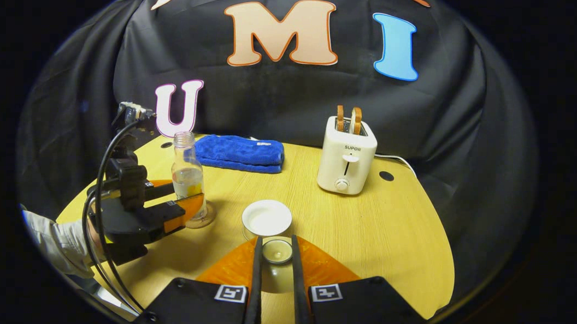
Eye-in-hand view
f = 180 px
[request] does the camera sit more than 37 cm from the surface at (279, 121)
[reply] Yes
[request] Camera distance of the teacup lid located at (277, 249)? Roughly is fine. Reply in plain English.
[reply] Close to 13 cm.
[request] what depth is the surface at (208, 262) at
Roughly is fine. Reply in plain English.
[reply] Roughly 24 cm.
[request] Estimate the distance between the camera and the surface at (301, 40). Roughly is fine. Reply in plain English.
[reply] About 47 cm.
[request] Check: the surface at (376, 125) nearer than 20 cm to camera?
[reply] No
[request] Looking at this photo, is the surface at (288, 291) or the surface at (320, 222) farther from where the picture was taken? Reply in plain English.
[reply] The surface at (320, 222), I'd say.
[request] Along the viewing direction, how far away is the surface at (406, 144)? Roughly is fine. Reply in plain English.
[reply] About 55 cm from the camera.
